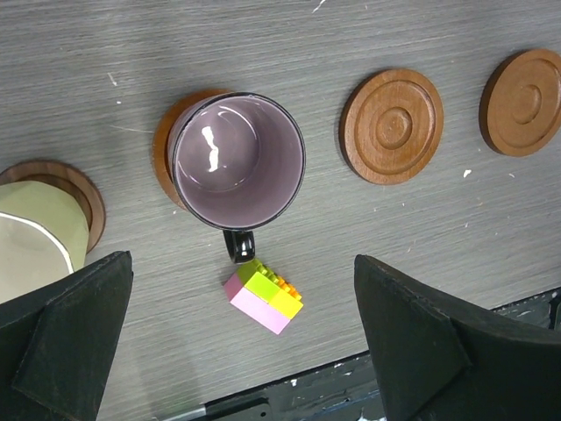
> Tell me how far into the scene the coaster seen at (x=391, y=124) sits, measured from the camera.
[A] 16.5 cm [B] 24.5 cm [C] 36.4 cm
C
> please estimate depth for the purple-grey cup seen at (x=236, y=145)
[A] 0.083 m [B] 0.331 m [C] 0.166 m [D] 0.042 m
B
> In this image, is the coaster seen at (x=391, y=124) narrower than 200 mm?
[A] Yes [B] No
A
